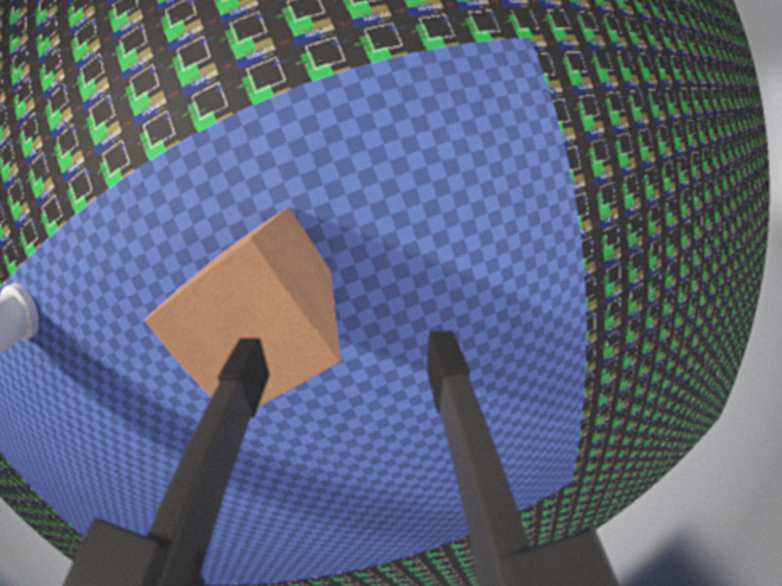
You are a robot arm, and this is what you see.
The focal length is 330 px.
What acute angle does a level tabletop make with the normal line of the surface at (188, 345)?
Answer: 90°
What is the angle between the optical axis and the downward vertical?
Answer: 23°
